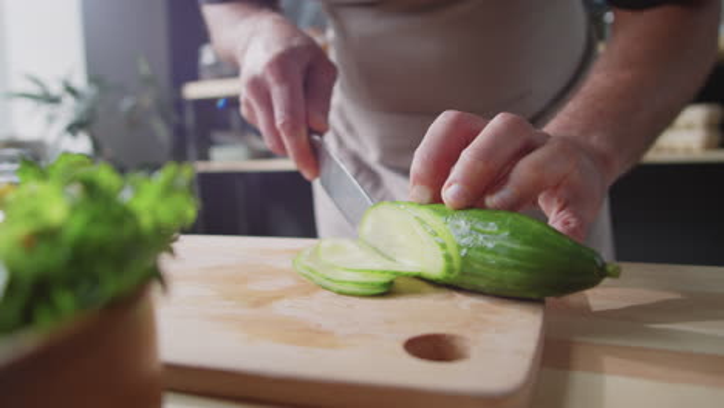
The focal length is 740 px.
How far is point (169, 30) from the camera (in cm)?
131.4
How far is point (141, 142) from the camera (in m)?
1.33
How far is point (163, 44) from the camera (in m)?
1.32
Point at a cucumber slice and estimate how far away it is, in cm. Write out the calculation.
Pixel: (341, 277)
Edges: (294, 263), (389, 289)
Size in the image = sqrt((389 - 294)**2 + (289 - 263)**2) = 98 px
Real size ~ 5.0 cm
Distance = focal length * real size / size in the image = 740 * 5.0 / 98 = 37.8 cm
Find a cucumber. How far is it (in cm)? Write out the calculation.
Pixel: (454, 252)
Edges: (305, 252), (618, 268)
Size in the image = sqrt((618 - 305)**2 + (268 - 252)**2) = 313 px
Real size ~ 15.7 cm
Distance = focal length * real size / size in the image = 740 * 15.7 / 313 = 37.1 cm
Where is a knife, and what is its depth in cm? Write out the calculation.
Pixel: (339, 183)
Edges: (311, 133), (361, 218)
Size in the image = sqrt((361 - 311)**2 + (218 - 133)**2) = 99 px
Real size ~ 6.5 cm
Distance = focal length * real size / size in the image = 740 * 6.5 / 99 = 48.6 cm
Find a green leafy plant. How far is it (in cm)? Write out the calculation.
Pixel: (98, 96)
Edges: (8, 96), (172, 110)
Size in the image = sqrt((172 - 8)**2 + (110 - 96)**2) = 165 px
Real size ~ 26.8 cm
Distance = focal length * real size / size in the image = 740 * 26.8 / 165 = 120.2 cm
